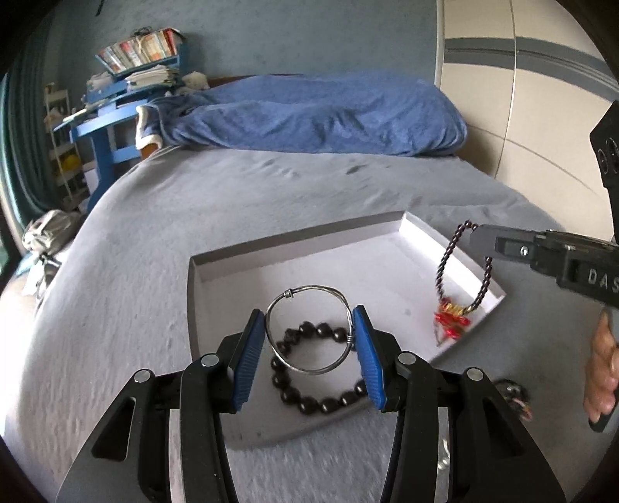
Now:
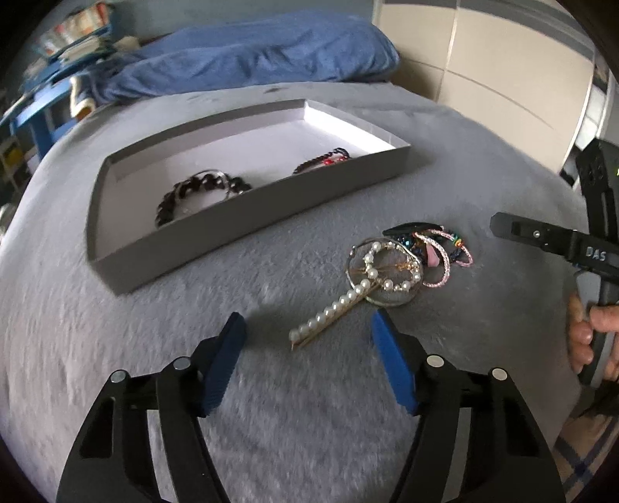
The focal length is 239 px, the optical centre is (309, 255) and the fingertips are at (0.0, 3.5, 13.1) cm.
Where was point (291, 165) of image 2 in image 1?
[399, 307]
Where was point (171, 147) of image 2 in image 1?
[265, 256]
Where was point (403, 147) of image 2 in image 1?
[502, 299]
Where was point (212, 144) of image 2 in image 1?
[309, 259]
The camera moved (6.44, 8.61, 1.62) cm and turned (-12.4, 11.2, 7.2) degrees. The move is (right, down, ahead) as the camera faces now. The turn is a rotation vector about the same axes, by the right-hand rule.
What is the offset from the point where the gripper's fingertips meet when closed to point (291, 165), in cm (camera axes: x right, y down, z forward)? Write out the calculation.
Match in image 1: (399, 307)
Lens distortion: too large to triangulate
Depth ~ 22.7 cm
Right of the camera ~ -1.9 cm
Down from the camera ~ -9.0 cm
Offset = (right, down, depth) - fingertips = (-1.9, -9.0, 22.7) - (0.0, 3.5, 13.1) = (-1.9, -12.5, 9.6) cm
Would closing now pinch that exact spot? no
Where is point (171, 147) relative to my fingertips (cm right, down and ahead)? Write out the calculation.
Match in image 1: (265, 256)
Lens distortion: too large to triangulate
Depth ~ 23.2 cm
Right of the camera ~ -16.7 cm
Down from the camera ~ -13.1 cm
Offset = (right, down, depth) - fingertips = (-16.7, -13.1, 23.2) - (0.0, 3.5, 13.1) = (-16.7, -16.6, 10.1) cm
Would closing now pinch that exact spot? no
